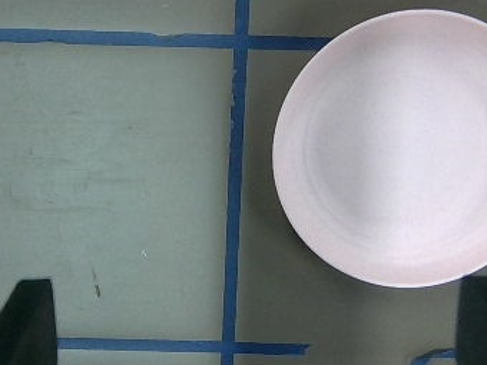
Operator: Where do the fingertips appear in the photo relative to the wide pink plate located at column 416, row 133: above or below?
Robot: Below.
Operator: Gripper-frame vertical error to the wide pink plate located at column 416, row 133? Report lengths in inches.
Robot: 1.2 in down.
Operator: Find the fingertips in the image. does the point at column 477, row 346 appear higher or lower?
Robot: Lower.
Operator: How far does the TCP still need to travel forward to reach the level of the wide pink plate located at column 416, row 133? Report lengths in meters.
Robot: 0.329 m.
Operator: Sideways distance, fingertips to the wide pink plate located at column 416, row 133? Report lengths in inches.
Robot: 5.2 in right.
